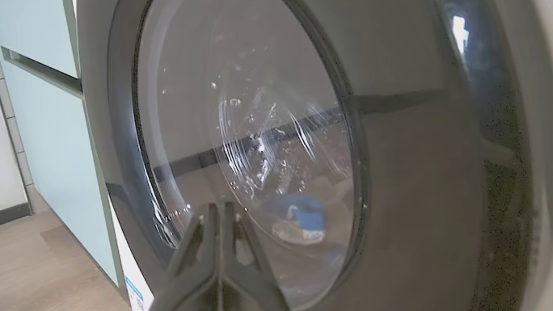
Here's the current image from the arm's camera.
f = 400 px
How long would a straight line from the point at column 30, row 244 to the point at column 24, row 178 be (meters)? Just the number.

0.263

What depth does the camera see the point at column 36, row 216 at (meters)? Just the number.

1.045

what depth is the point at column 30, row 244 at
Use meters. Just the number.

0.930

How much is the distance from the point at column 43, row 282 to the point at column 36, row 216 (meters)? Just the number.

0.306

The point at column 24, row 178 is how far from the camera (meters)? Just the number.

1.096

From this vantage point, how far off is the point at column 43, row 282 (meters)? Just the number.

0.812

